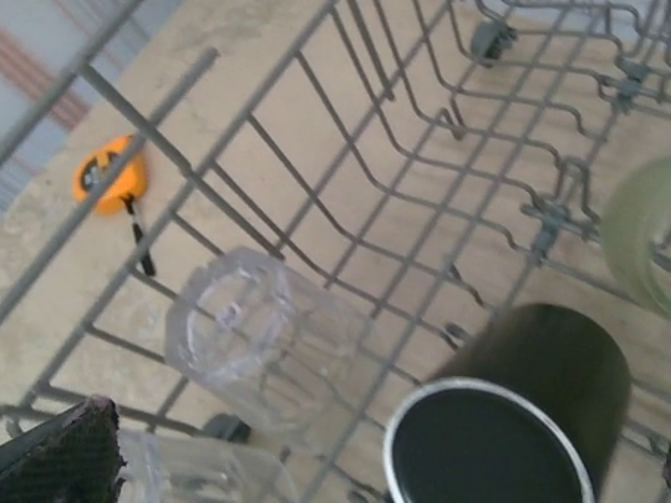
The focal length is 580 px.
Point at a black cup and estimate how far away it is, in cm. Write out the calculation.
Position in the image: (499, 449)
Endpoints: (399, 409), (606, 467)
Size in the image = √((606 - 399)² + (467 - 409)²) = 215 px
Physical size ≈ 7.6 cm
Depth = focal length · physical size / size in the image = 580 · 7.6 / 215 = 20.5 cm
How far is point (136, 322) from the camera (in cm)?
43.1
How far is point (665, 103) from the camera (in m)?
0.391
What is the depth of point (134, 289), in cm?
44.5
